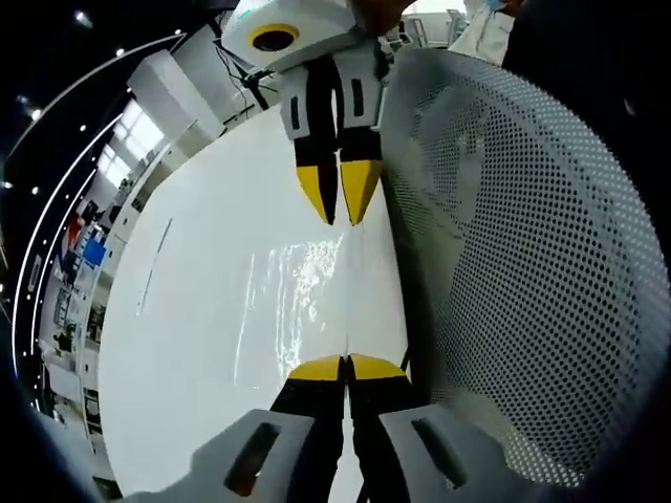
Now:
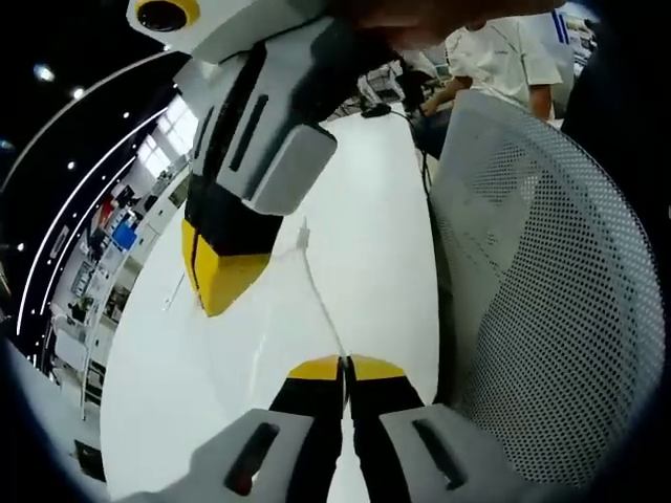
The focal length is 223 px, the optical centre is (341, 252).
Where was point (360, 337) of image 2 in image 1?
[320, 299]
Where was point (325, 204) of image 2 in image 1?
[277, 178]
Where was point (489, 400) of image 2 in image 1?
[467, 348]
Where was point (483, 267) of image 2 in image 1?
[438, 209]
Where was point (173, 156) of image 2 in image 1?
[132, 162]
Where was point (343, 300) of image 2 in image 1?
[300, 264]
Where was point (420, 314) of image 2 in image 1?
[380, 267]
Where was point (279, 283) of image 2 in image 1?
[238, 260]
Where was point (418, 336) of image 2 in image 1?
[380, 290]
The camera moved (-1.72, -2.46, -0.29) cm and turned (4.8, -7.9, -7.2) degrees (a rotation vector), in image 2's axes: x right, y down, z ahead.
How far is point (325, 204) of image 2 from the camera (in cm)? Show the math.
Match in image 1: (277, 178)
Lens distortion: small
Without the rotation = (277, 178) rotated by (-4.8, 7.9, 7.2) degrees = (318, 195)
Shift in y = 195 - 204 = -9 px, too small to triangulate
Estimated depth ≈ 38.8 cm
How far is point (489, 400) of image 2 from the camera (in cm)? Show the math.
Match in image 1: (467, 348)
Lens distortion: too large to triangulate
Estimated depth ≈ 11.7 cm
